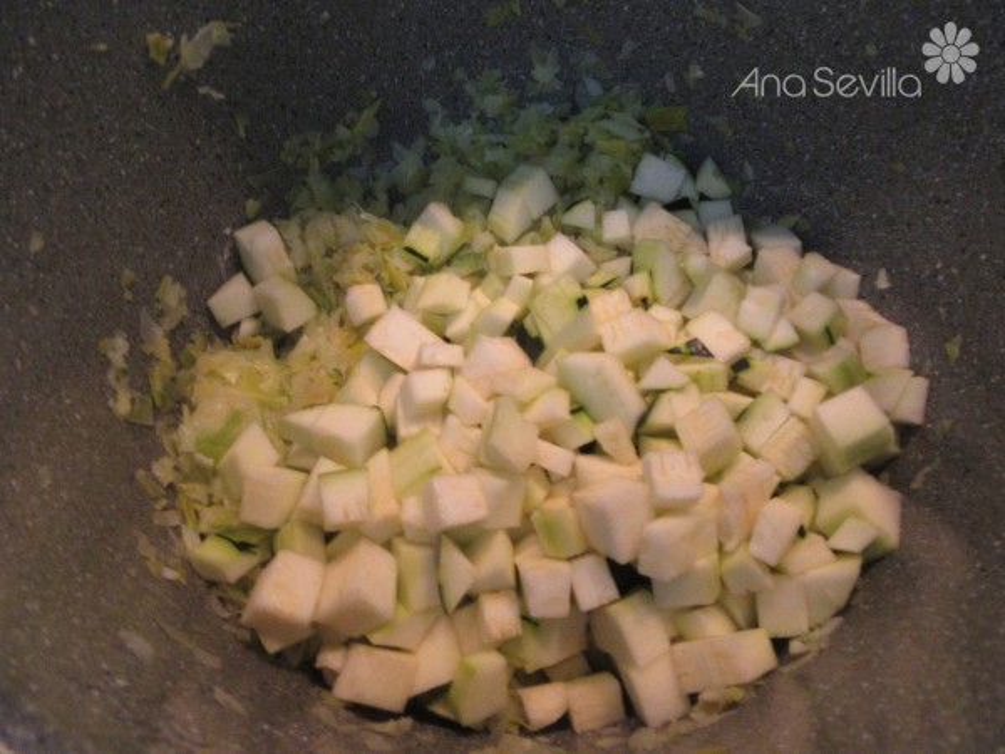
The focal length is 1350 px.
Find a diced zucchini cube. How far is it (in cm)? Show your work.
Location: (722, 661)
Edge pixels: (675, 669), (773, 650)
Size in the image = √((773 − 675)² + (669 − 650)²) = 100 px
Actual size ≈ 2.1 cm
Depth = focal length × actual size / size in the image = 1350 × 2.1 / 100 = 28.4 cm
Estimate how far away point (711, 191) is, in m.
0.337
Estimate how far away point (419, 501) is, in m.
0.286
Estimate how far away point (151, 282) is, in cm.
30.5
